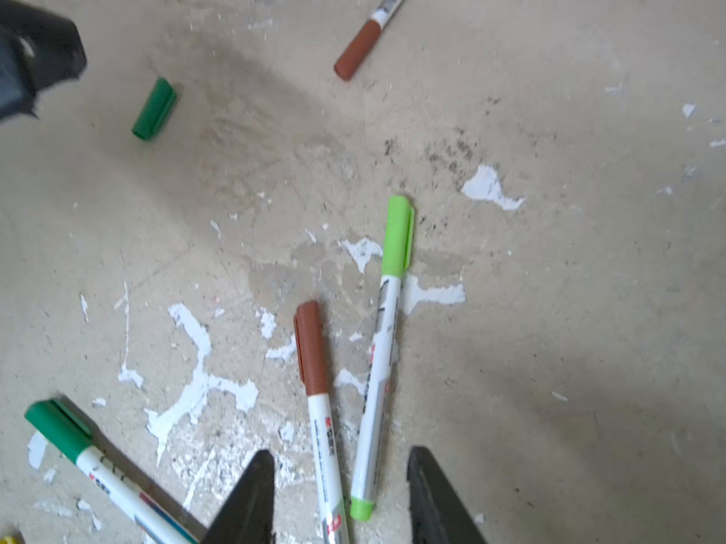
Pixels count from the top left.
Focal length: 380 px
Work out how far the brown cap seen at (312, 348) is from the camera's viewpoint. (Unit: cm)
18.6 cm.
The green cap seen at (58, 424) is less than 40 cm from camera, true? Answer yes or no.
Yes.
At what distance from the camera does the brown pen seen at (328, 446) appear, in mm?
175 mm.
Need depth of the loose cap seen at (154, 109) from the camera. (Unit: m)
0.243 m.
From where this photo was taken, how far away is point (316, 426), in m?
0.177 m.
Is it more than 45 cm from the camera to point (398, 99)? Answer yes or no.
No.
